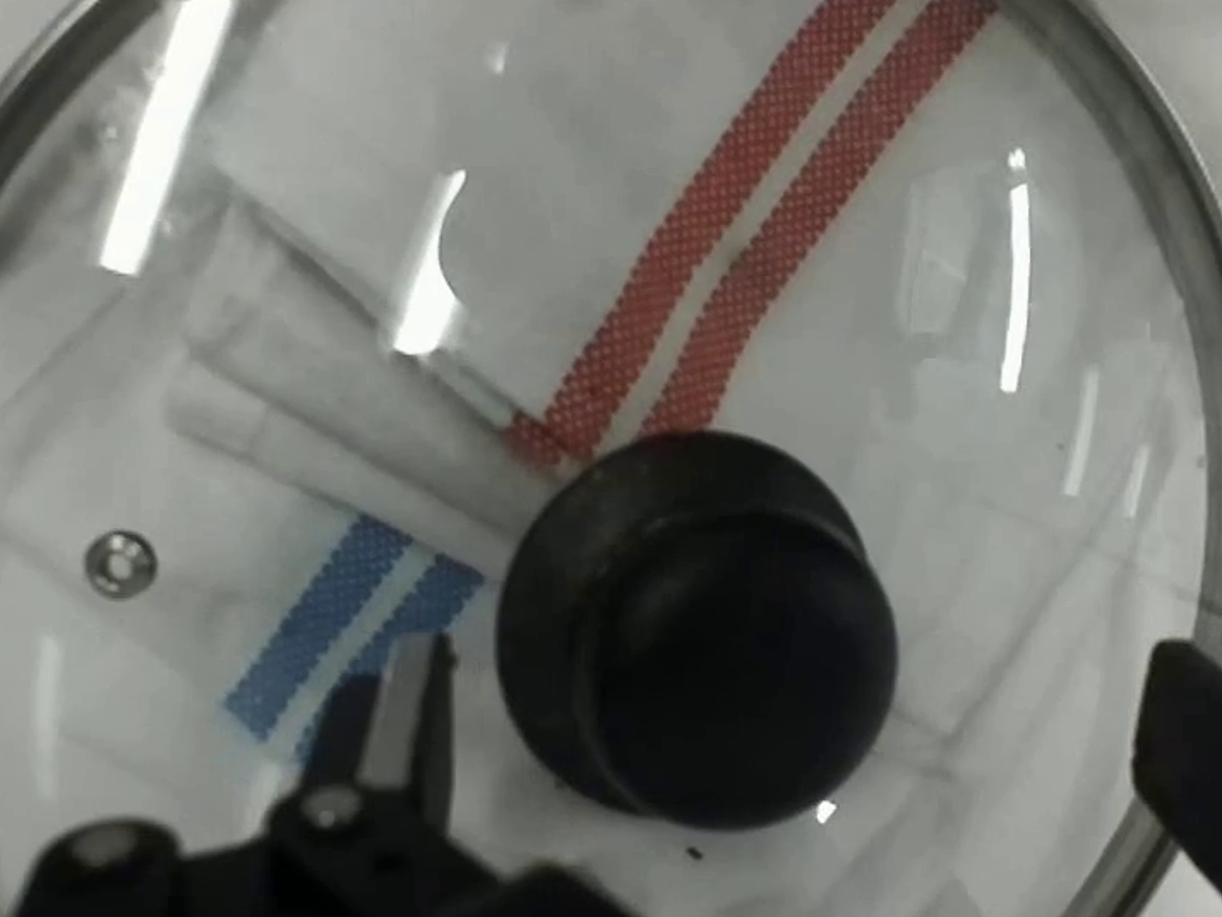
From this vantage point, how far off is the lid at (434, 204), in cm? Maybe 18 cm.
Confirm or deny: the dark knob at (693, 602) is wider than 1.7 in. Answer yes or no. Yes.
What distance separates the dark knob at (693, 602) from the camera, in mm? About 158 mm.
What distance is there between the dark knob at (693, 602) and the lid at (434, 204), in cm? The distance is about 7 cm.
